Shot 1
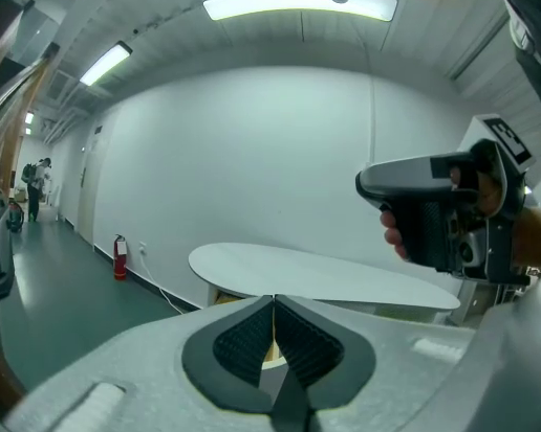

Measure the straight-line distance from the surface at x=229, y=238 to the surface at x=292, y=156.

71.4 centimeters.

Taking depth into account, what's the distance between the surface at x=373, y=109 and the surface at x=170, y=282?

216.1 centimeters.

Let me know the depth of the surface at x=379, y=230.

88.4 centimeters.

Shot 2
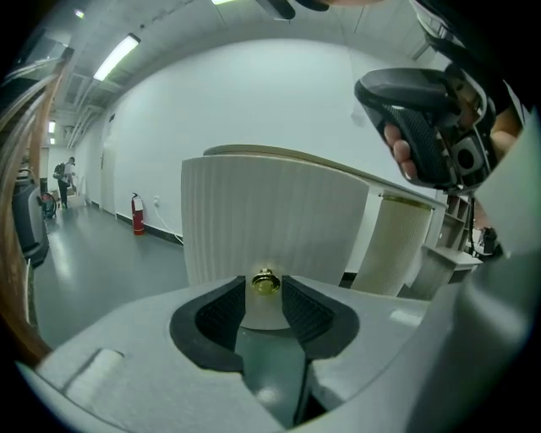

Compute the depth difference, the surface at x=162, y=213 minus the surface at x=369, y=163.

36.6 centimeters.

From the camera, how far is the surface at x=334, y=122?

75.0 centimeters.

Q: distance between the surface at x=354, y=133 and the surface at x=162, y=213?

193.0 centimeters.

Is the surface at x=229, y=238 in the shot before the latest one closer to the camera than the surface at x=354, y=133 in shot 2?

No.

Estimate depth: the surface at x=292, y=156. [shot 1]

100.8 centimeters.

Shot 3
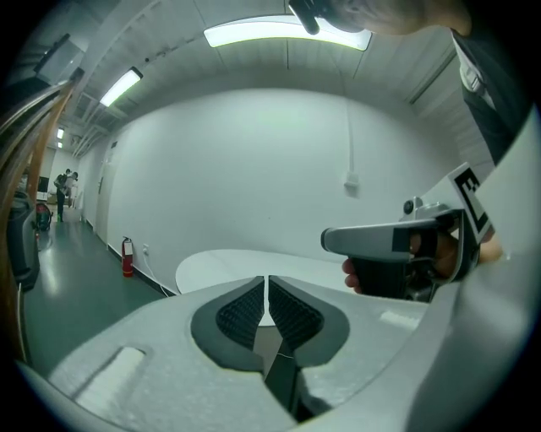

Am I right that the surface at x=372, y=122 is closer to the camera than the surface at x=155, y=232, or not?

Yes.

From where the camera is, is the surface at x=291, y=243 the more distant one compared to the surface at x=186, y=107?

No.

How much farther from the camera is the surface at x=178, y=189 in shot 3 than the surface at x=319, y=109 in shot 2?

26.1 centimeters.

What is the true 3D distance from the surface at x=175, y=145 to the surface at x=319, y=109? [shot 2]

129.1 centimeters.

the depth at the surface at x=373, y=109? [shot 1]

87.9 centimeters.

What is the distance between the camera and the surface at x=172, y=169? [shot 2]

102.5 centimeters.

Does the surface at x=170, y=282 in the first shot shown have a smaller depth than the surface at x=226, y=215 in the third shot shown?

No.

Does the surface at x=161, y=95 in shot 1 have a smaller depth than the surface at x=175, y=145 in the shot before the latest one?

No.

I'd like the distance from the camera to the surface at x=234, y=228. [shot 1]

109.6 centimeters.

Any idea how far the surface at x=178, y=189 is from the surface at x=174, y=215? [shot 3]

24.2 centimeters.

